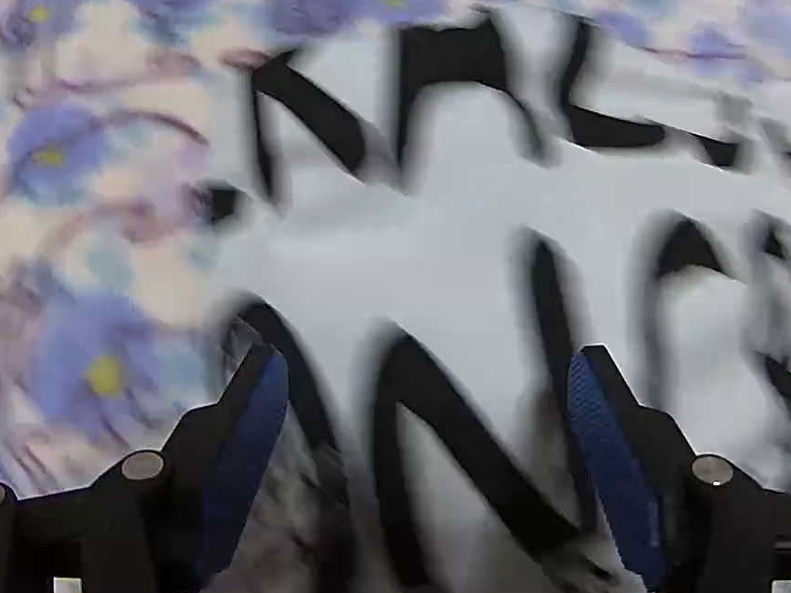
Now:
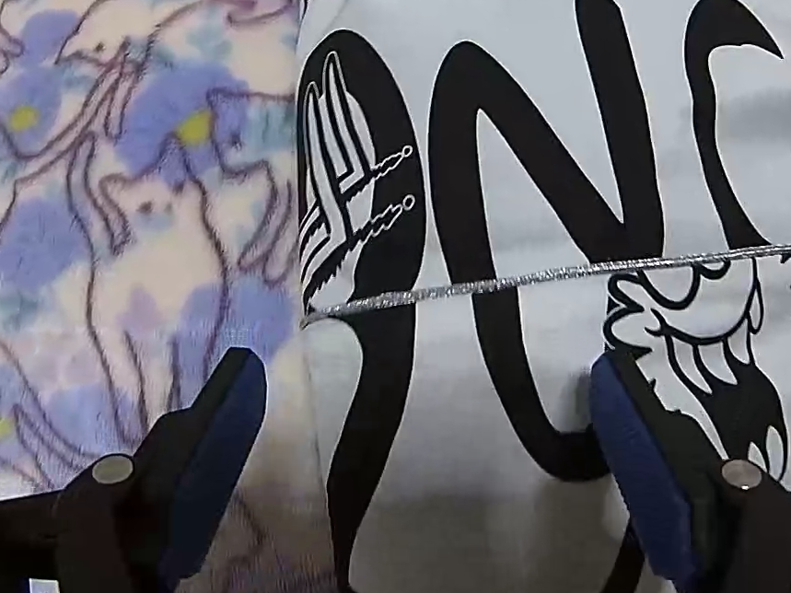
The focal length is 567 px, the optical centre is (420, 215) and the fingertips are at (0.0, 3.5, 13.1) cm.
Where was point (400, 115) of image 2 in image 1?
[317, 406]
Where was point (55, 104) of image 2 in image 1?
out of view
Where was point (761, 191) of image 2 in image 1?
[705, 423]
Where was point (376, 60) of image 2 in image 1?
[290, 339]
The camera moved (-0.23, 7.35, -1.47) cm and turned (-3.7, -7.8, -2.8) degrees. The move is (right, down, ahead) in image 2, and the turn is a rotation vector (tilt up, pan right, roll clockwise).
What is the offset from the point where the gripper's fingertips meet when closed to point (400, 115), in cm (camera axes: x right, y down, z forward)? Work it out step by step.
Same point in image 1: (317, 406)
Lens distortion: small
Without the rotation = (317, 406) rotated by (3.7, 7.8, 2.8) degrees = (389, 360)
Shift in y = 360 - 115 = 245 px
Pixels from centre = 360 - 215 = 145 px
Depth = (focal length · move down - pixels from centre · move ahead) / shift = (567 · 7.35 - 145 · (-1.47)) / 245 = (4167.45 - (-213.15)) / 245 = 4380.6 / 245 = 17.9 cm
Right of the camera = (x - centre x) · depth / focal length = (400 - 420) · 17.9 / 567 = -0.6 cm
Down from the camera = (y - centre y) · depth / focal length = (115 - 215) · 17.9 / 567 = -3.2 cm
From the fingertips = (right, down, depth) - fingertips = (-0.6, -3.2, 17.9) - (0.0, 3.5, 13.1) = (-0.6, -6.7, 4.8) cm
Is that point where the fingertips would close? no
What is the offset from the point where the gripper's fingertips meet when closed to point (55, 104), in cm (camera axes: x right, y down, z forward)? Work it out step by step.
Same point in image 1: out of view, so can't triangulate
Estimated depth ≈ 19.6 cm
Right of the camera ≈ -15.1 cm
Down from the camera ≈ -4.6 cm
From the fingertips = (right, down, depth) - fingertips = (-15.1, -4.6, 19.6) - (0.0, 3.5, 13.1) = (-15.1, -8.1, 6.5) cm
Is that point where the fingertips would close? no
